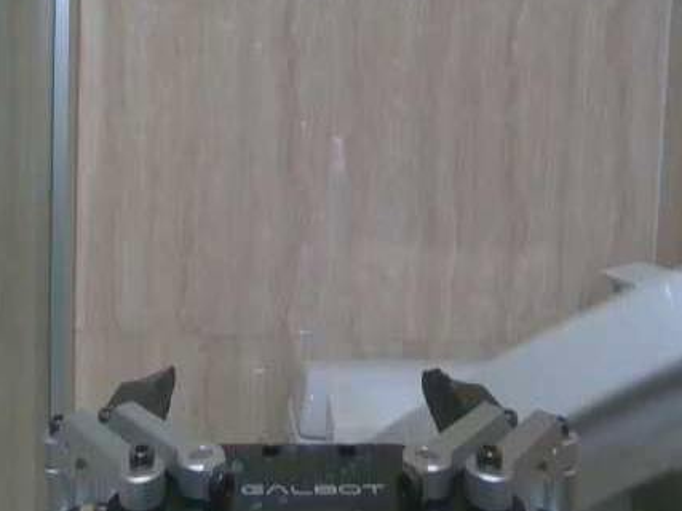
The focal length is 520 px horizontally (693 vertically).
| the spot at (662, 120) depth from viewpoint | 104 cm. |
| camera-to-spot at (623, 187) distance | 103 cm. |
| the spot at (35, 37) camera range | 71 cm. |
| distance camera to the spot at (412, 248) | 94 cm. |
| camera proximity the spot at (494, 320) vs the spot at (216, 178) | The spot at (216, 178). |
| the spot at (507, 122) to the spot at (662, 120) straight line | 31 cm. |
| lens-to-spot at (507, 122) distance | 97 cm. |
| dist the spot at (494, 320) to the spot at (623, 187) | 31 cm. |
